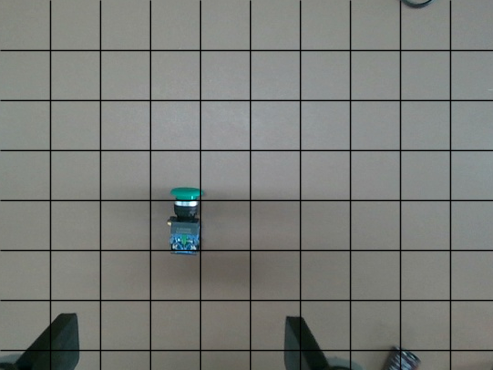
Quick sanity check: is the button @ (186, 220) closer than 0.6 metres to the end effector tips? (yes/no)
yes
